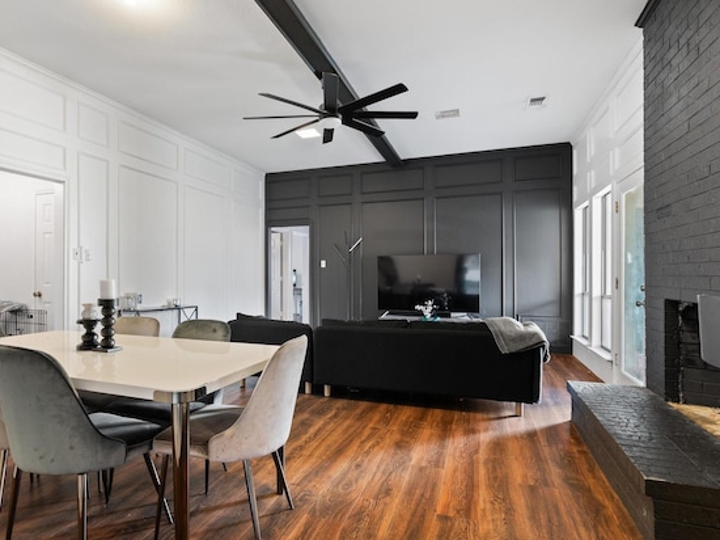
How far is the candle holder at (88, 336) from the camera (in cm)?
232.8
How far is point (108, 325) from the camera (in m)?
2.295
